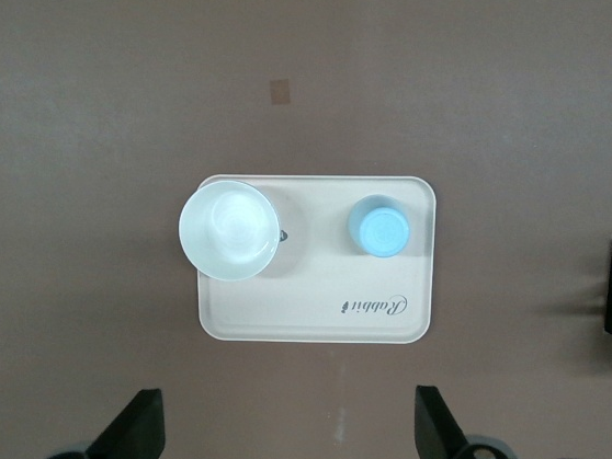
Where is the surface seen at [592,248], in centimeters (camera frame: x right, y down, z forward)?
(37.2, 2.4, 53.5)

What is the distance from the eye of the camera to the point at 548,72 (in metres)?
0.51

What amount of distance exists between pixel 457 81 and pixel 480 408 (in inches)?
17.13

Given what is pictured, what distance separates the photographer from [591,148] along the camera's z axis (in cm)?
52.0

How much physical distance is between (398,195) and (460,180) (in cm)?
8.0

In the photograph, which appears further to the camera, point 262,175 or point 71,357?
point 71,357

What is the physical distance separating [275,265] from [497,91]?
1.163 ft

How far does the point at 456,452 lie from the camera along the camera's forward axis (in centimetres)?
11.0

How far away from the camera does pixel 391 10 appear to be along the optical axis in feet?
1.68

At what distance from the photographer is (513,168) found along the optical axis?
52.8cm

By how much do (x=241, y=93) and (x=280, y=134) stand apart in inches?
2.72

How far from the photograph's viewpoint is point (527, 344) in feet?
1.83

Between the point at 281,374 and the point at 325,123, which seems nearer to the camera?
the point at 325,123

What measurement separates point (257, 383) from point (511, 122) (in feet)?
1.57

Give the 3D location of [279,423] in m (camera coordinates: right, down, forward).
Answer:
(-0.037, 0.272, 0.592)

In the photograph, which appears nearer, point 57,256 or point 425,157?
point 425,157

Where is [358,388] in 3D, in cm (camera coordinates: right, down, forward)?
(7.2, 21.9, 57.8)

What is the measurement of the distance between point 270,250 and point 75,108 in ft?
1.02

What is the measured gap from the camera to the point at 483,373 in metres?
0.56

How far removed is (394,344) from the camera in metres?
0.57

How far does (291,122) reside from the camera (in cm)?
53.7
